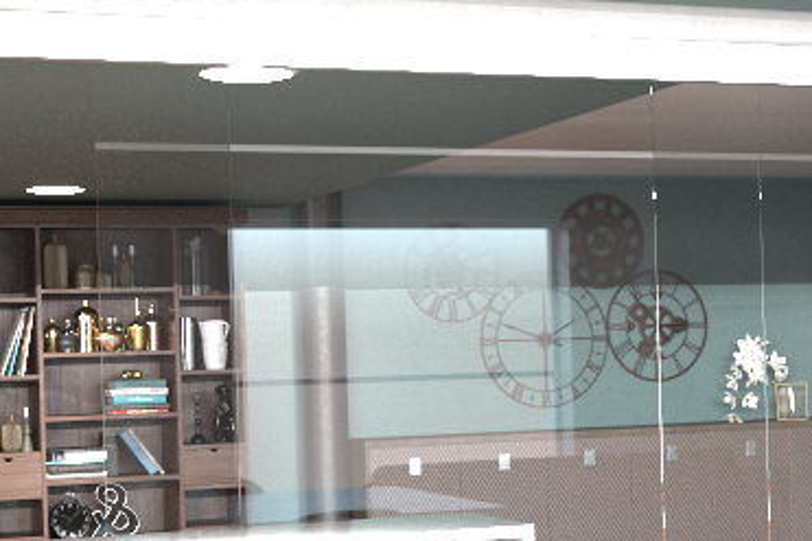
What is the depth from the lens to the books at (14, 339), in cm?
921.8
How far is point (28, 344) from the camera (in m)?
9.202
